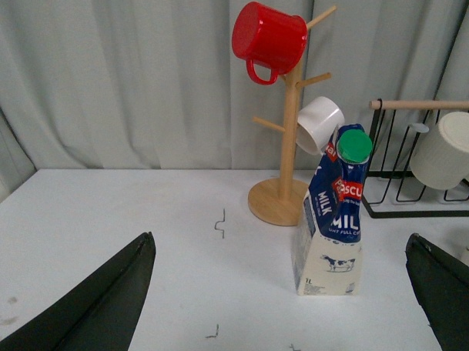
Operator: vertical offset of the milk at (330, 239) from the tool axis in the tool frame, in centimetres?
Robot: down: 14.3 cm
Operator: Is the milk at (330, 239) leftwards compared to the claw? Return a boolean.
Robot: false
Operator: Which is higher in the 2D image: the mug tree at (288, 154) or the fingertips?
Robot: the mug tree at (288, 154)
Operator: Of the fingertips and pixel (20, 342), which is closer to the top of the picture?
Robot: the fingertips
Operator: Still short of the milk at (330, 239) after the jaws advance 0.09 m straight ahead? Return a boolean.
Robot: true
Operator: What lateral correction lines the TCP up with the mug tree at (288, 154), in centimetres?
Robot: right: 5.6 cm
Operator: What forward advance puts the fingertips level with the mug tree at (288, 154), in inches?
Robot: 13.6 in
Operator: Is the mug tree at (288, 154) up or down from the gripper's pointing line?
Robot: down
